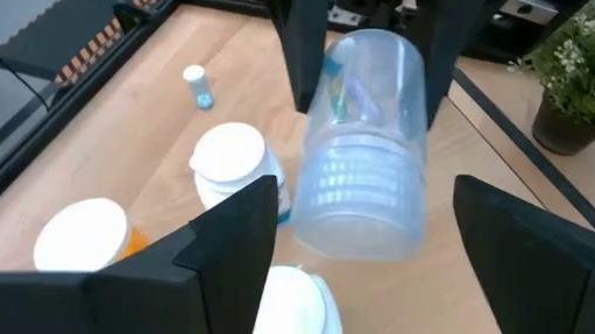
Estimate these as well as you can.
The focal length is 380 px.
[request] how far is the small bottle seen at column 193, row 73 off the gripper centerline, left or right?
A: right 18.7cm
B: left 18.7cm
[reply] B: left 18.7cm
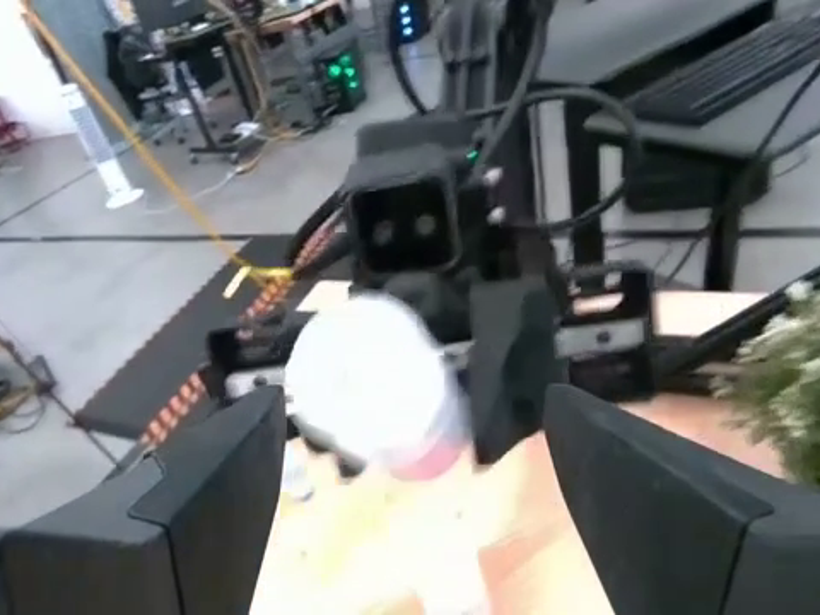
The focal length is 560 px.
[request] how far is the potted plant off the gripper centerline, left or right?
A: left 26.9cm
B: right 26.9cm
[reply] B: right 26.9cm
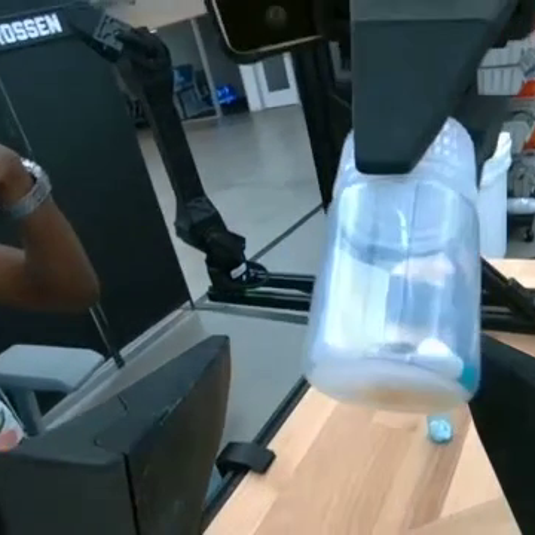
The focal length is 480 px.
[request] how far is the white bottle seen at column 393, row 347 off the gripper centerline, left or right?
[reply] right 0.7cm
